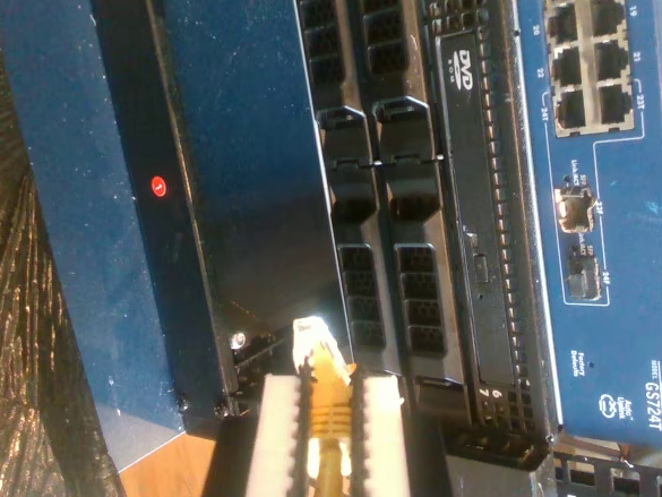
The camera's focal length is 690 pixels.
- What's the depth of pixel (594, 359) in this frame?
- ~254 millimeters.
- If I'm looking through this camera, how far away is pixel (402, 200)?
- ~273 millimeters.
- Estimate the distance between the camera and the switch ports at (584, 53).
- ~229 millimeters.
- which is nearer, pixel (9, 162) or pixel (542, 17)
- Pixel (542, 17).
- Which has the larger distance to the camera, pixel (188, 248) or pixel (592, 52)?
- Pixel (188, 248).
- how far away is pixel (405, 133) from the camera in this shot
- ~263 millimeters.
